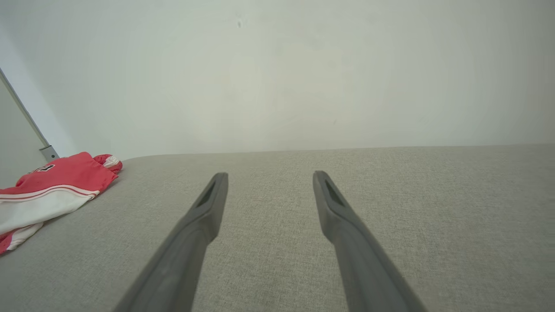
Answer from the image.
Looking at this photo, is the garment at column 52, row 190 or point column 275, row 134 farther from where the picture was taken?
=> Point column 275, row 134
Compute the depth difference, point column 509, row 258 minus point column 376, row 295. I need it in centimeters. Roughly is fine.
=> 9 cm
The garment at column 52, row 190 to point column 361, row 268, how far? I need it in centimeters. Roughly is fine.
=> 50 cm
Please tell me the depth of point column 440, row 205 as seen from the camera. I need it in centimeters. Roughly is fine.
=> 20 cm
